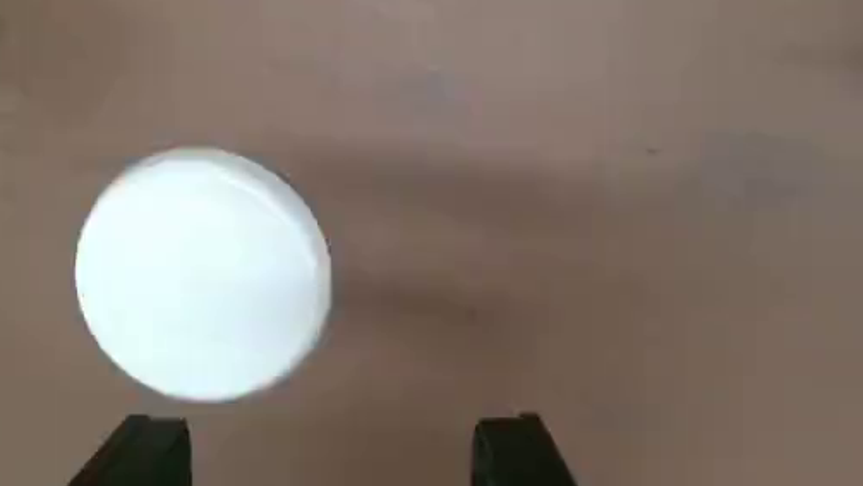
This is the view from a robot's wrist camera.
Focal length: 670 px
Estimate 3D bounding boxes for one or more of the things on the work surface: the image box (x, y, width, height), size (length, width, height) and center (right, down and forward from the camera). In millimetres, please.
1. white round lid: [75, 149, 256, 253]; [168, 167, 39]; [-153, 24, 443] mm

